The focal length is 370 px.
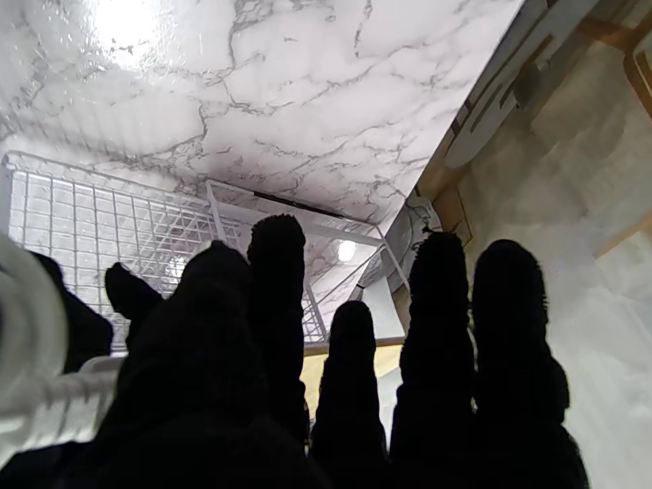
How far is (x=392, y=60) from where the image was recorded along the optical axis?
315 mm

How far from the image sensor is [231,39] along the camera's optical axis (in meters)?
0.262

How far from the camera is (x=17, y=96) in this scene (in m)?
0.249

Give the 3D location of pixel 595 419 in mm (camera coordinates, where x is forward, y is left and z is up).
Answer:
(471, -368, -239)

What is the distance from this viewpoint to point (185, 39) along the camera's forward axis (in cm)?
25.2

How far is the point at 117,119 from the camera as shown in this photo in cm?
28.2

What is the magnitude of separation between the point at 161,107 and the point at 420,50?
213 mm

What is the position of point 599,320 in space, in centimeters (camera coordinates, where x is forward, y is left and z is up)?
(46.4, -36.3, -10.0)

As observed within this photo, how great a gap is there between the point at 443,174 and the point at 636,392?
0.539 meters

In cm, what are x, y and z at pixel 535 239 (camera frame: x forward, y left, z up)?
(56.7, -33.2, 0.8)

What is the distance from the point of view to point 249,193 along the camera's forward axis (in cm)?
38.5

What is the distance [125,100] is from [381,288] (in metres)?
0.922

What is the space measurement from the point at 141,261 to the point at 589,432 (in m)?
0.617

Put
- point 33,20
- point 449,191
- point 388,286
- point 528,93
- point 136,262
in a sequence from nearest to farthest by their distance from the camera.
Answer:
1. point 33,20
2. point 136,262
3. point 528,93
4. point 449,191
5. point 388,286

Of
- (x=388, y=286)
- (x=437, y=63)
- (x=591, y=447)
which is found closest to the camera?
(x=437, y=63)

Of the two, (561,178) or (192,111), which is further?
(561,178)

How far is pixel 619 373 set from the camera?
43.9 centimetres

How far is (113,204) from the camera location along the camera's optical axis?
1.106ft

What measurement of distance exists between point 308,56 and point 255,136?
81 mm

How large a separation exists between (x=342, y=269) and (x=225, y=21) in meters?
0.401

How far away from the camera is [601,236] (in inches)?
18.28

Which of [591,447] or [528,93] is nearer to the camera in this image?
[591,447]

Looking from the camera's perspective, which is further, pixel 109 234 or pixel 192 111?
pixel 109 234
